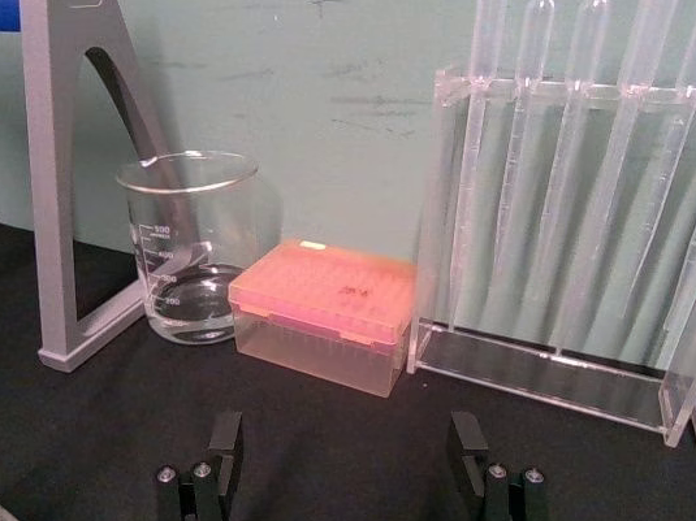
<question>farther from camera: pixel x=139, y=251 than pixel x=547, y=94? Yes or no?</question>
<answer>yes</answer>
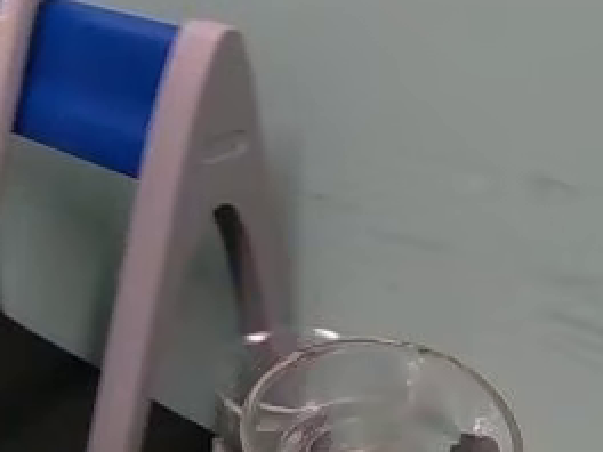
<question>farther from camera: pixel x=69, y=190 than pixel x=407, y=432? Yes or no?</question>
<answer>yes</answer>
